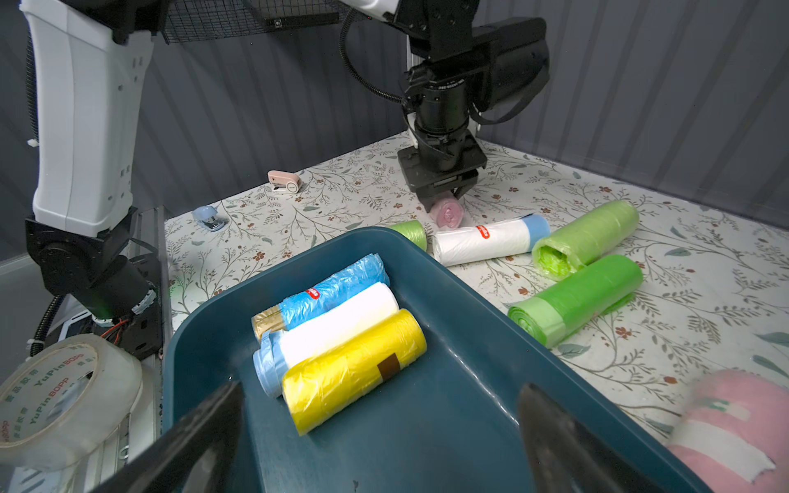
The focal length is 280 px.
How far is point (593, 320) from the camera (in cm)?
29.6
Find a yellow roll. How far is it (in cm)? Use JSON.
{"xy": [335, 377], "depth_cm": 23.1}
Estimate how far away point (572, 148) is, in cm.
56.5
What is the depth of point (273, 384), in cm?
24.8
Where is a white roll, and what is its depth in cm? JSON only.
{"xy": [464, 245], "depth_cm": 35.6}
